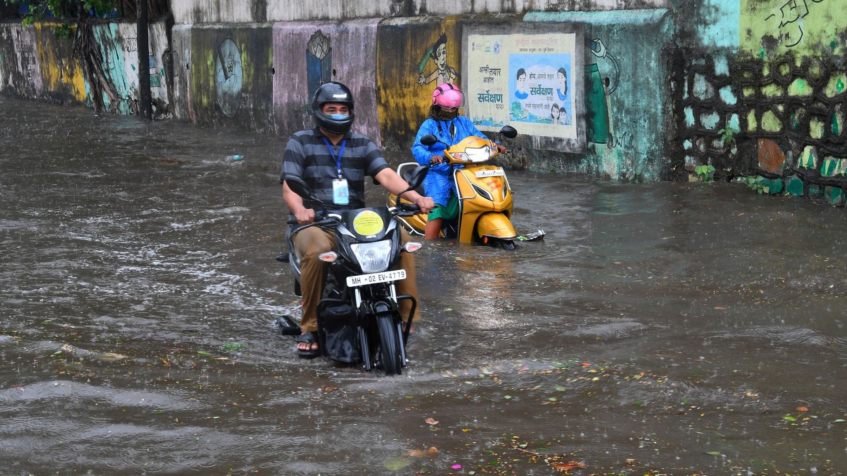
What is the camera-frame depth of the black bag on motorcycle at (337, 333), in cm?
541.8
